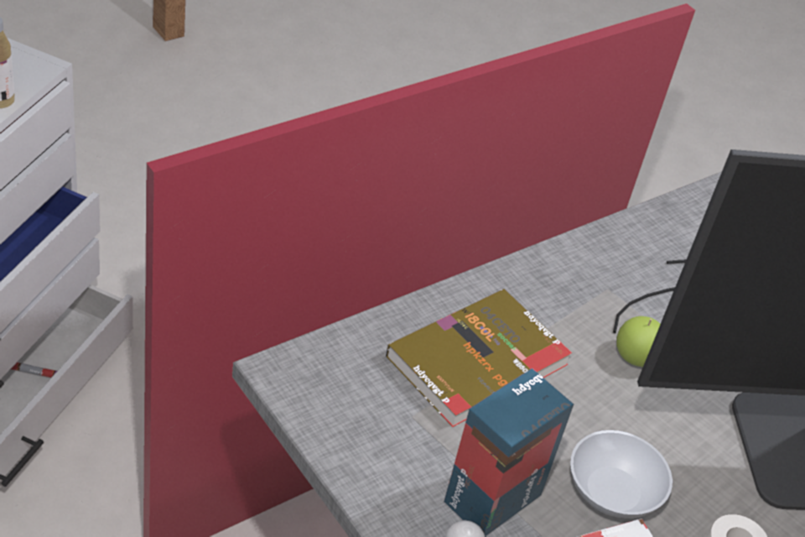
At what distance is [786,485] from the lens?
1496 millimetres

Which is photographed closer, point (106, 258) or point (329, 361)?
point (329, 361)

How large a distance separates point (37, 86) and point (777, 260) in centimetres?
122.7

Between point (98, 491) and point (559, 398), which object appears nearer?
point (559, 398)

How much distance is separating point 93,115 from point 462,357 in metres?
1.583

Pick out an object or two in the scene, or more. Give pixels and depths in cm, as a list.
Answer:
- box (507, 450): 129.3 cm
- book (475, 354): 155.8 cm

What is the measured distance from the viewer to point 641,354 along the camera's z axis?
1576 millimetres

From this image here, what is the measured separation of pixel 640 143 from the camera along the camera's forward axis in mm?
2117

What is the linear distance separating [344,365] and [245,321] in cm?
30.6

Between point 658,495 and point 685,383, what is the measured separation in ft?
0.419

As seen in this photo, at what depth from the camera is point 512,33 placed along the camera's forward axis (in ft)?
10.977

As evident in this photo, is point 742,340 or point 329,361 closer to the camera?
point 742,340

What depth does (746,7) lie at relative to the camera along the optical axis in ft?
11.839

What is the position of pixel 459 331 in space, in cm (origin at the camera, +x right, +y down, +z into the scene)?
(7.0, 7.6, 158.2)

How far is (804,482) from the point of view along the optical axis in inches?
59.20

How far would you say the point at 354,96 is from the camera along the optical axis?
3.056 metres

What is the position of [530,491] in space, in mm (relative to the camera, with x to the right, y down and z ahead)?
(139, 241, 1411)

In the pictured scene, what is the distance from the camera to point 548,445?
4.470 ft
